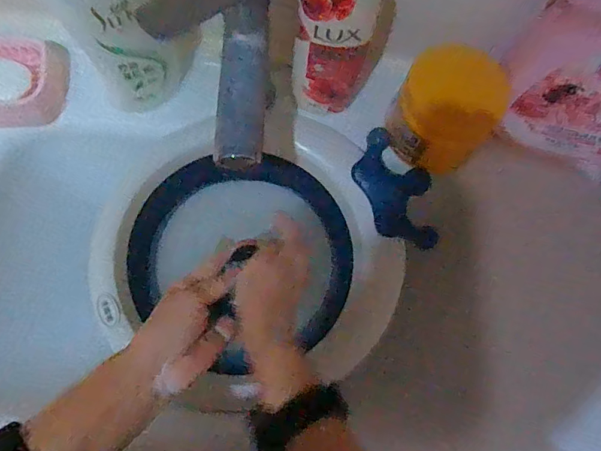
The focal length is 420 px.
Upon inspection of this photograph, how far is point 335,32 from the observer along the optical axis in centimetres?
36.6

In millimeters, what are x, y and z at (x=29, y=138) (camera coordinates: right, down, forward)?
(-288, -92, 457)

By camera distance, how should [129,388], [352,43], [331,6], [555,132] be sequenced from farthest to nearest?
[555,132]
[352,43]
[331,6]
[129,388]

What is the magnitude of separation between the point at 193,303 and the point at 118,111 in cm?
25.6

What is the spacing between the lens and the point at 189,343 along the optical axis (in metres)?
0.318

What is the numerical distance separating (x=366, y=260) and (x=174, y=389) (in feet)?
0.771

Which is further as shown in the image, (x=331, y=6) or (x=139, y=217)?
(x=139, y=217)

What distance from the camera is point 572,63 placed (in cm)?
36.7

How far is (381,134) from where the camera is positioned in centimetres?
46.4

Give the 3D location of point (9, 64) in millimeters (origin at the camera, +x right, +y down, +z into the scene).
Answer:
(-297, -164, 440)

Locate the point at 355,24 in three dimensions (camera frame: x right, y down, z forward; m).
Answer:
(0.047, -0.171, 0.359)

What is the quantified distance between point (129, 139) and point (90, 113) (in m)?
0.051

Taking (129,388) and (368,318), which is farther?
(368,318)

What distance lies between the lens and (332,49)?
1.275 ft

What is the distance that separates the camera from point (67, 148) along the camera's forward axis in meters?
0.466

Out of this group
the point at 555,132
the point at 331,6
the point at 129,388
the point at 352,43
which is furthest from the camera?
the point at 555,132

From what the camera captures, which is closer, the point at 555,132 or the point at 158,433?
the point at 158,433

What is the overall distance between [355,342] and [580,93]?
321 mm

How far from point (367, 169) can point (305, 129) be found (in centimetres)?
8.2

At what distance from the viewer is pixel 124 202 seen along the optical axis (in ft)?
1.457

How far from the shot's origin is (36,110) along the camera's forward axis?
1.493 ft

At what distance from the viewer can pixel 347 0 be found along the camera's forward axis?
1.081ft

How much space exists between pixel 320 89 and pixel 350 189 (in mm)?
111
